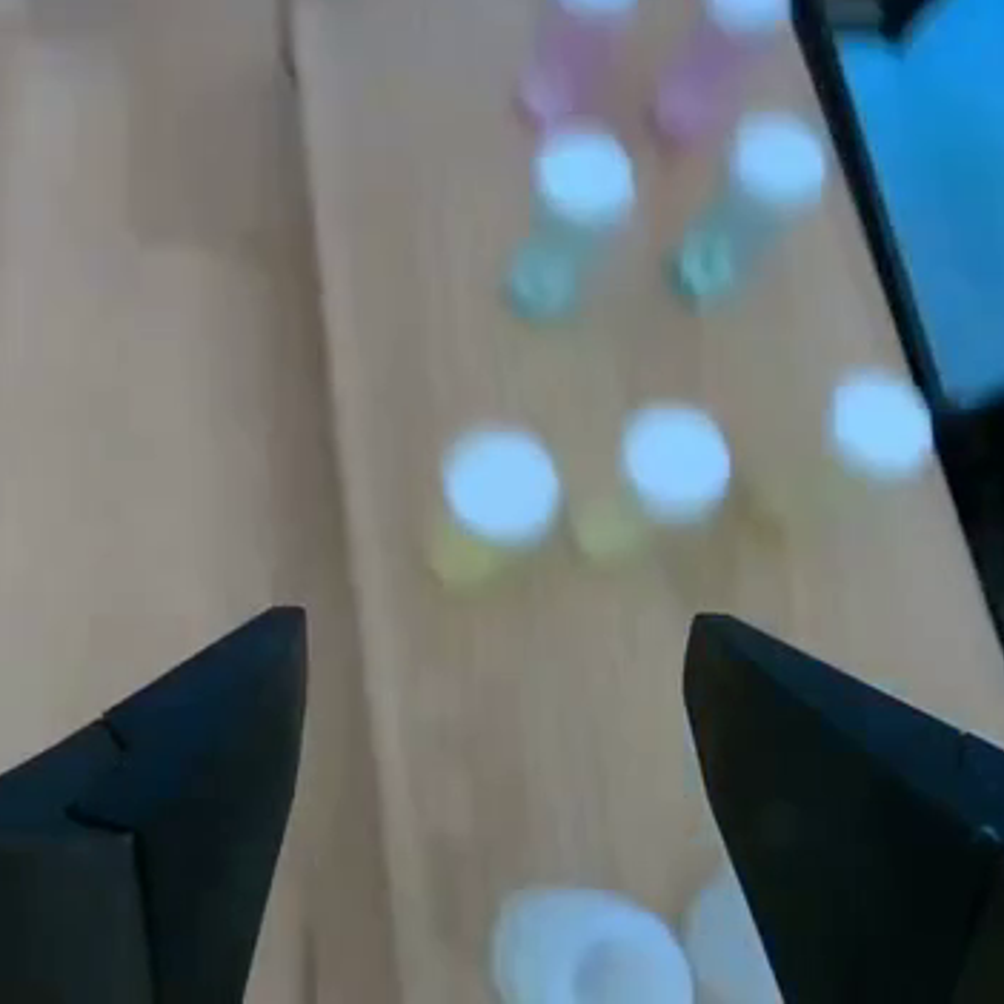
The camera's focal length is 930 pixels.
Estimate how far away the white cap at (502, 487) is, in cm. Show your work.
Real span ≈ 2.9 cm
Edge pixels: (502, 427), (502, 544)
Span in pixels = 544 − 427 = 117 px
Distance from the camera = focal length × real span / span in pixels = 930 × 2.9 / 117 = 23.1 cm
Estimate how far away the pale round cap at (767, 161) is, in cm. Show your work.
Real span ≈ 2.7 cm
Edge pixels: (733, 161), (825, 161)
Span in pixels = 825 − 733 = 92 px
Distance from the camera = focal length × real span / span in pixels = 930 × 2.7 / 92 = 27.3 cm
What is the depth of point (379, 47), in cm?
33.7
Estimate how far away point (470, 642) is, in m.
0.27
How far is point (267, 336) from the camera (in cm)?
34.4
